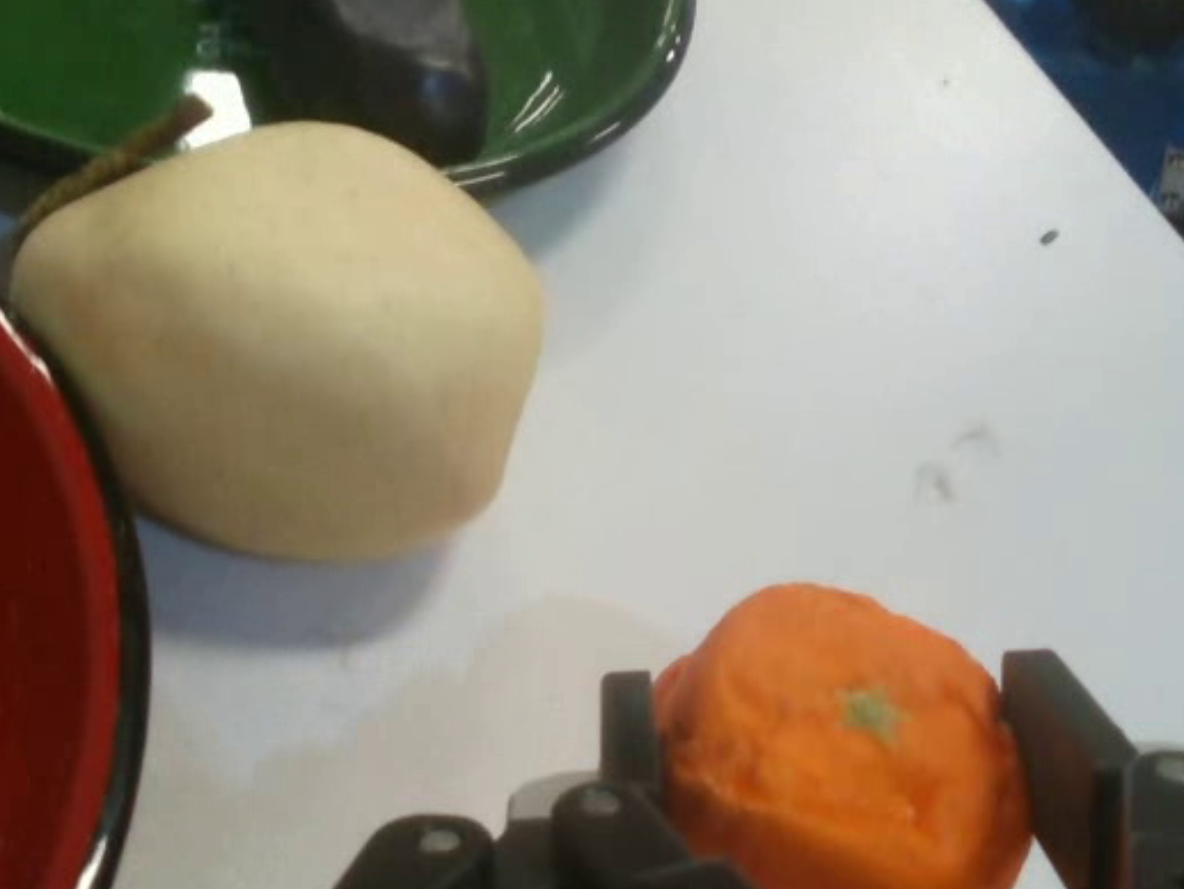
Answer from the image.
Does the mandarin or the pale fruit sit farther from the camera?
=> The pale fruit
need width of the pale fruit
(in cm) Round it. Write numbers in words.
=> Nine centimetres
